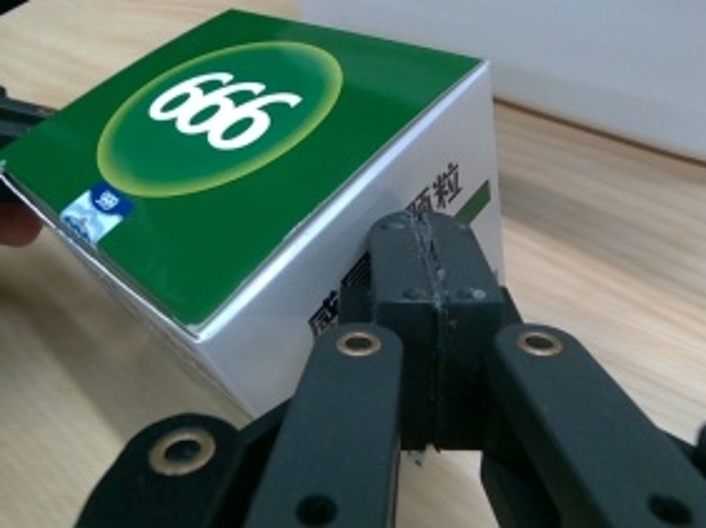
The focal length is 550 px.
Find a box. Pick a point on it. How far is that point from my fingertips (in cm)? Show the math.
Where the fingertips would meet: pixel (415, 259), depth ≈ 11.2 cm
Box: pixel (216, 173), depth ≈ 11.3 cm
Ahead = object depth - fingertip depth = 11.3 - 11.2 = 0.1 cm
Right of the fingertips ≈ -4.1 cm
Down from the fingertips ≈ -1.8 cm
Distance = √(ahead² + right² + down²) = √(0.1² + (-4.1)² + (-1.8)²) = 4.5 cm
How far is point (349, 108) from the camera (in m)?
0.108
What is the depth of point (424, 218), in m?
0.100
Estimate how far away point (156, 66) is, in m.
0.145
